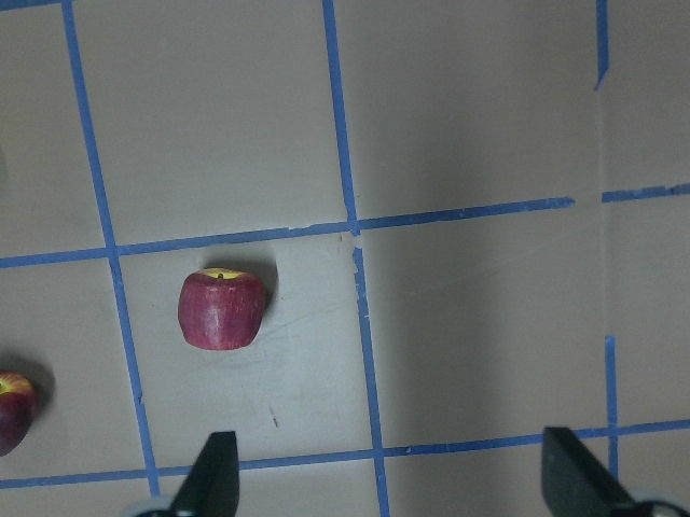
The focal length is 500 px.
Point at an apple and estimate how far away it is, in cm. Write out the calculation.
Location: (221, 306)
Endpoints: (178, 309), (264, 309)
Apparent size = 264 - 178 = 86 px
True size ≈ 7.7 cm
Distance = focal length · true size / apparent size = 500 · 7.7 / 86 = 44.8 cm
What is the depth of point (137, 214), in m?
0.491
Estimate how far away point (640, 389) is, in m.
0.518
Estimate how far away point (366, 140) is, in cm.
47.4
